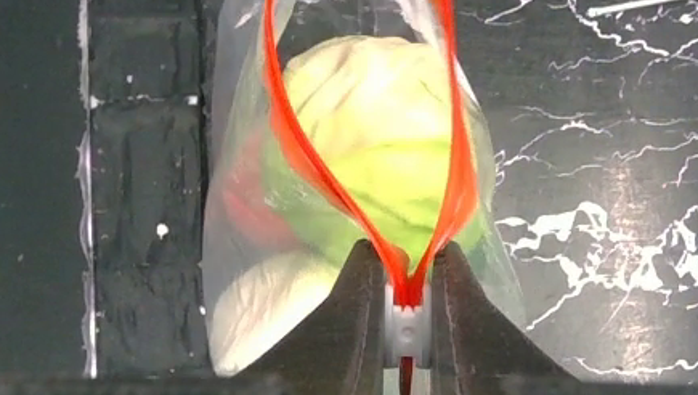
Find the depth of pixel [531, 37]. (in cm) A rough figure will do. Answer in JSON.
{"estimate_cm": 43}

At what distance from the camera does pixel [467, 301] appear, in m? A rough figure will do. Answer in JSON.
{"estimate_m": 0.11}

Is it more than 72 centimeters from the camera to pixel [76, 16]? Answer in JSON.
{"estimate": false}

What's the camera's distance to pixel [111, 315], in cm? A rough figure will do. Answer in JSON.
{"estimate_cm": 41}

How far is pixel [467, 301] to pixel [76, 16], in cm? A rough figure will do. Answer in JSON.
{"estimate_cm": 38}

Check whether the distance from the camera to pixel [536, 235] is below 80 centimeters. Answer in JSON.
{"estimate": true}

